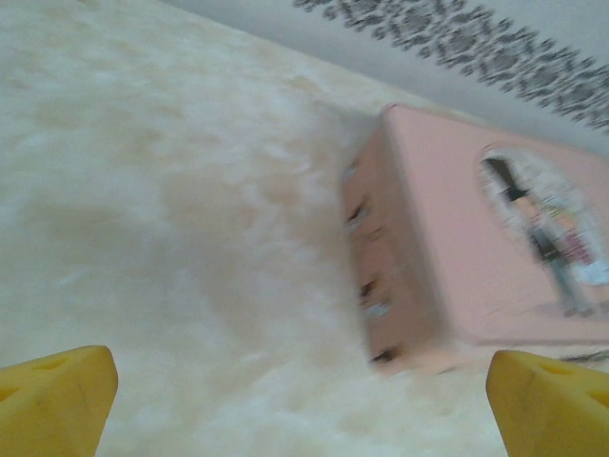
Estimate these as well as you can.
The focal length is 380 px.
Input: How far away from the viewer does the pink tin seen at x=476, y=257 sit? Round it.
Output: 22 cm
Input: Estimate, in the real 3D scene, the distance from pixel x=582, y=60 to the pink tin seen at x=476, y=257. Round it.
Output: 37 cm
Input: Depth of pixel x=214, y=110 from the viewer? Round it.
Output: 33 cm
Input: Pixel x=522, y=317 — depth? Round it.
Output: 21 cm
Input: Estimate the distance that separates pixel x=80, y=217 and pixel x=588, y=267. Round it.
Output: 34 cm
